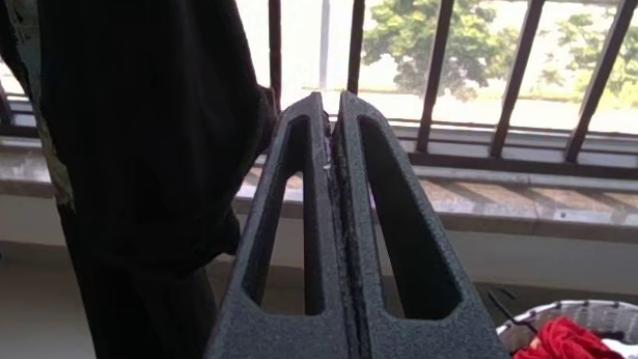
(1) Is pixel 475,246 further away from the camera than pixel 443,39? Return a boolean.
Solution: True
(2) How far into the scene is pixel 28,242, counting from the camera?
Solution: Around 140 centimetres.
(3) In the actual world, pixel 548,237 is how far from pixel 443,39?
Solution: Around 43 centimetres.
(4) how far is pixel 551,220 from pixel 299,31 in real life
Solution: Around 56 centimetres.
(5) What's farther from the viewpoint: pixel 551,220 or pixel 563,332?
Solution: Pixel 551,220.
